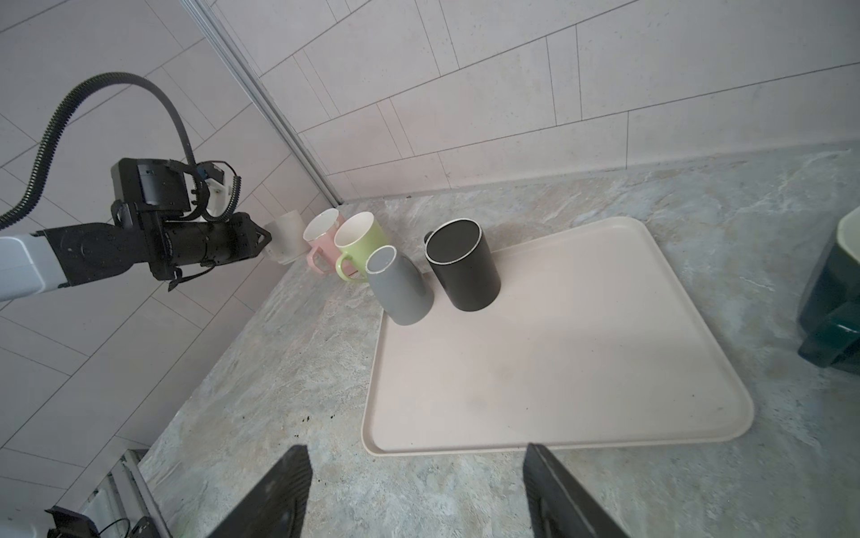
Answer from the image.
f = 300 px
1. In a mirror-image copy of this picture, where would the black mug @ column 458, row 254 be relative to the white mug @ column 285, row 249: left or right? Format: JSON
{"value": "left"}
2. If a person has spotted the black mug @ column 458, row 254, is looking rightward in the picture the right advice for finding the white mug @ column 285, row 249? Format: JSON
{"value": "no"}
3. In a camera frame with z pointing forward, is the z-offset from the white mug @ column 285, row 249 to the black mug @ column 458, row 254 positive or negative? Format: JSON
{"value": "negative"}
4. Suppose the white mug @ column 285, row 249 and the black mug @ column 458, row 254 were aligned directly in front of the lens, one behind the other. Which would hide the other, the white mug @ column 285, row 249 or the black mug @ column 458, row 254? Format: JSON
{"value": "the black mug"}
